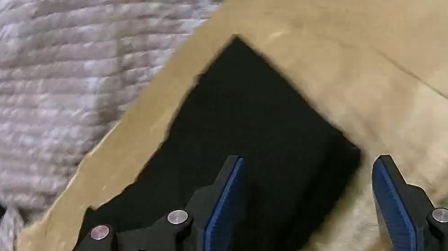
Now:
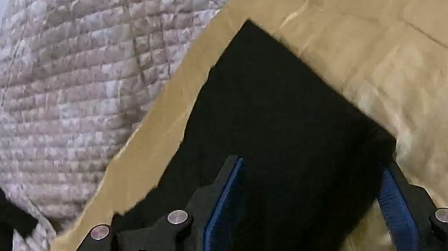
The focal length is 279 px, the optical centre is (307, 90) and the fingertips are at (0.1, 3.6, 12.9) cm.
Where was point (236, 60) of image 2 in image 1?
[224, 71]
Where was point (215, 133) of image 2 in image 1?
[200, 136]
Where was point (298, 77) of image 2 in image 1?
[278, 92]
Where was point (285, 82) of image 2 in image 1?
[269, 95]
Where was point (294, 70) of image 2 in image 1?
[275, 85]
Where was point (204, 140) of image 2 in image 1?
[186, 143]
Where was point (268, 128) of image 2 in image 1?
[251, 134]
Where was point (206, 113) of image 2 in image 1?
[192, 117]
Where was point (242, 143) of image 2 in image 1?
[222, 148]
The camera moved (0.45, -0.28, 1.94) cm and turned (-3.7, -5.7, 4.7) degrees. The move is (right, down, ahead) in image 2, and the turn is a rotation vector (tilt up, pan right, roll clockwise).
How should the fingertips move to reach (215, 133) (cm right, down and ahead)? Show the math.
In image 1: (200, 136)
Lens distortion: too large to triangulate
Depth by eye ≈ 17.7 cm
Right of the camera ≈ -6.1 cm
Down from the camera ≈ 2.9 cm
From the fingertips = (right, down, depth) - fingertips = (-6.1, 2.9, 17.7) - (0.1, 3.6, 12.9) = (-6.2, -0.7, 4.8) cm
Is that point where the fingertips would close? no
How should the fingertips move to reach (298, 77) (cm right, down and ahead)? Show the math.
In image 1: (278, 92)
Lens distortion: small
With the camera's turn undone = (278, 92) rotated by (3.7, 5.7, -4.7) degrees = (305, 75)
Parallax in x = 305 - 298 = 7 px, too small to triangulate
Depth by eye ≈ 14.8 cm
Right of the camera = (x - centre x) · depth / focal length = (298 - 307) · 14.8 / 279 = -0.5 cm
Down from the camera = (y - centre y) · depth / focal length = (77 - 90) · 14.8 / 279 = -0.7 cm
From the fingertips = (right, down, depth) - fingertips = (-0.5, -0.7, 14.8) - (0.1, 3.6, 12.9) = (-0.6, -4.3, 1.9) cm
Is that point where the fingertips would close? no
